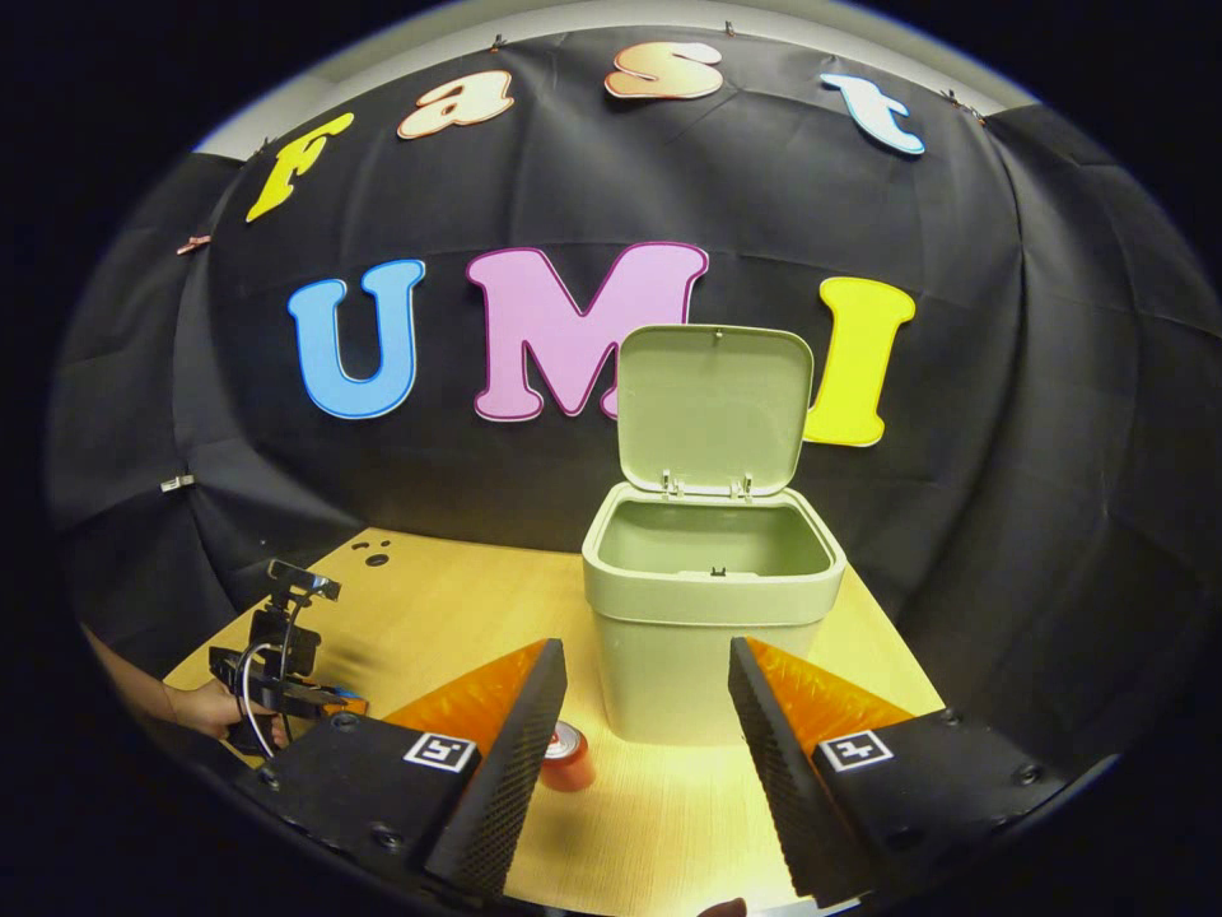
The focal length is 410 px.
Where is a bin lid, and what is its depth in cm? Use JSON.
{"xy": [710, 377], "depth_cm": 38.6}
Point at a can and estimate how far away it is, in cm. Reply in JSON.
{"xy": [569, 766], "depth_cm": 26.4}
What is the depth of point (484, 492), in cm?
72.2
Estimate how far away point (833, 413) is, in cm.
57.9
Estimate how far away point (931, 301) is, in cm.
47.1
